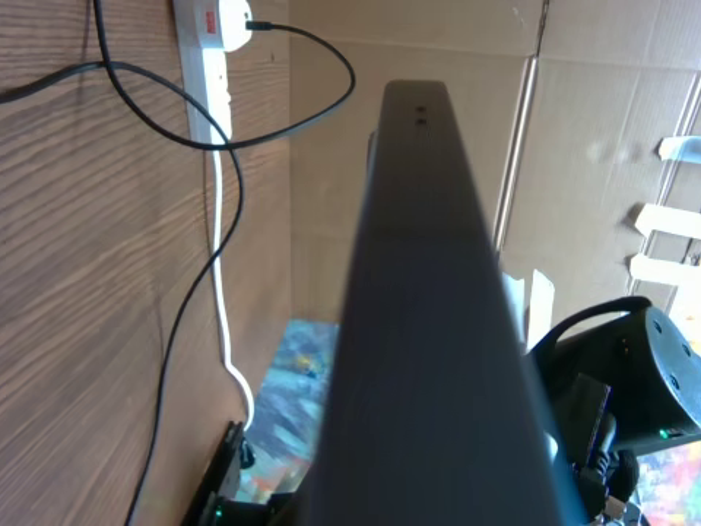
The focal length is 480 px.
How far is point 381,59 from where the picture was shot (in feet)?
2.819

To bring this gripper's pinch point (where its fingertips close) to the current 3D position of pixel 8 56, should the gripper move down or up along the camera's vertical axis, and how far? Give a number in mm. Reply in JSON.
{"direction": "up", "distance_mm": 148}

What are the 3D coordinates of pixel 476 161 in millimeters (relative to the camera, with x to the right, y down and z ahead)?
(246, -197, 908)

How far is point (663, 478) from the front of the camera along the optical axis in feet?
3.970

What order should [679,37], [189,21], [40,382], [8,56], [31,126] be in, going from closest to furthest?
1. [8,56]
2. [31,126]
3. [40,382]
4. [189,21]
5. [679,37]

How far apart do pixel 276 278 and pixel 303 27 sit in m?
0.458

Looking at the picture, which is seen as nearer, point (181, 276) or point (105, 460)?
point (105, 460)

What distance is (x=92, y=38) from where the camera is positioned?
34.0cm

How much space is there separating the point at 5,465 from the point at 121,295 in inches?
5.68

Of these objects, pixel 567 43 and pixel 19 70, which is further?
pixel 567 43

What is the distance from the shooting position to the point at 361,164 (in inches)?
36.95

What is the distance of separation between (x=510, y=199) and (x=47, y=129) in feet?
2.649

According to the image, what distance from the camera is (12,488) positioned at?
0.303 metres

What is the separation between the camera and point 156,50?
42.2 centimetres

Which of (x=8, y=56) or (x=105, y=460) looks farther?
(x=105, y=460)

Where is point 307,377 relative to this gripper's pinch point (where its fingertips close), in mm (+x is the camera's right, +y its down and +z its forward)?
(-109, 246, 1072)

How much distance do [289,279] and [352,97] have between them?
39.5 cm

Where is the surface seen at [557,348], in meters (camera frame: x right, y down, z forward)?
(0.103, 0.043, 0.230)

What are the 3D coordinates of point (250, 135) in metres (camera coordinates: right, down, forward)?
(-0.142, -0.183, 0.690)

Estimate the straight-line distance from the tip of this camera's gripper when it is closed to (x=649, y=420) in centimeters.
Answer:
16.1

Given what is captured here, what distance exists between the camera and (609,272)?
0.974 meters

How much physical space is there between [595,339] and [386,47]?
766 millimetres

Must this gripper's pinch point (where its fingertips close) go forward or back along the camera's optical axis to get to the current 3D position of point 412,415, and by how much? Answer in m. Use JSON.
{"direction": "back", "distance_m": 0.047}

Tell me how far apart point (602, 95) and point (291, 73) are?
0.570 meters

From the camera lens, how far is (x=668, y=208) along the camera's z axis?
89.9 cm

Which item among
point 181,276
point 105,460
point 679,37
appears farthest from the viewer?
point 679,37

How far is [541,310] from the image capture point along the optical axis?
1030 millimetres
